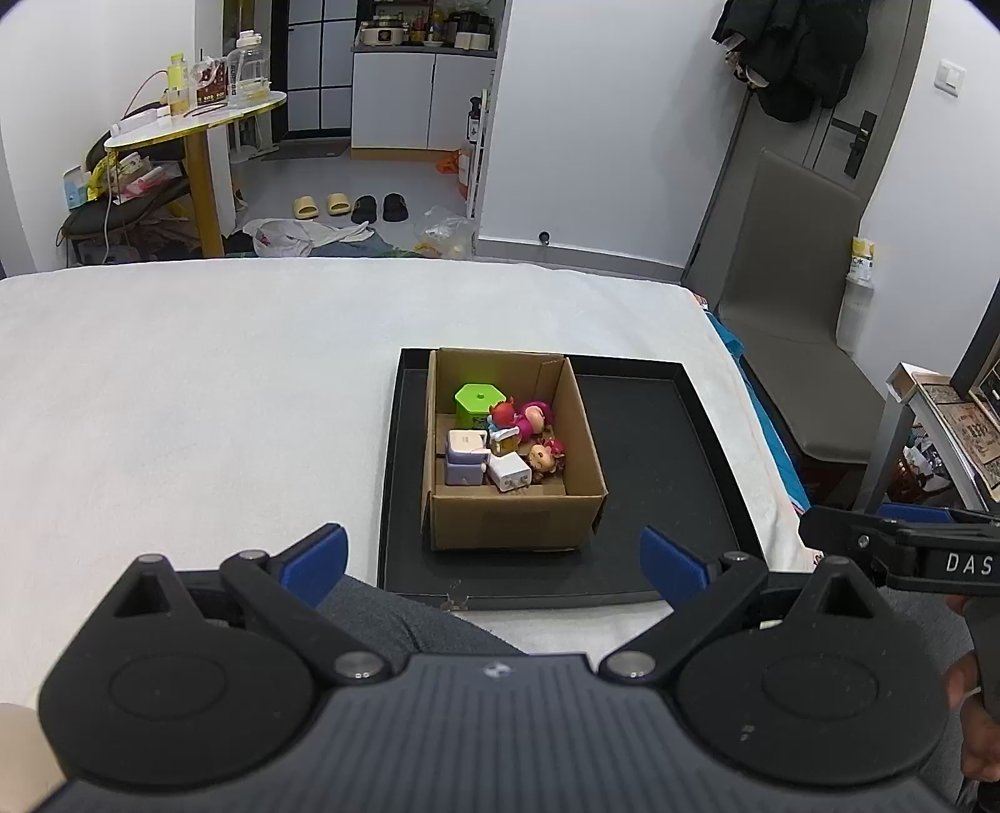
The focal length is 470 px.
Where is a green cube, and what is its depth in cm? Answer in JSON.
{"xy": [477, 400], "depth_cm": 51.1}
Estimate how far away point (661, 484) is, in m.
0.535
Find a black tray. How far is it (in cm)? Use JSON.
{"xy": [650, 474], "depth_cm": 54.3}
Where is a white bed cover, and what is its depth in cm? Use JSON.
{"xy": [187, 400], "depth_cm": 52.7}
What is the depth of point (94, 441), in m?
0.457
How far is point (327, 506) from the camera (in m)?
0.460
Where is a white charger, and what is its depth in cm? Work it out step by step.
Position in the image: (510, 473)
Opposite edges: (487, 474), (530, 467)
Size in the image = √((530 − 487)² + (474 − 467)²) = 44 px
Real size ≈ 4.4 cm
Distance from the camera = focal length × real size / size in the image = 470 × 4.4 / 44 = 47.0 cm
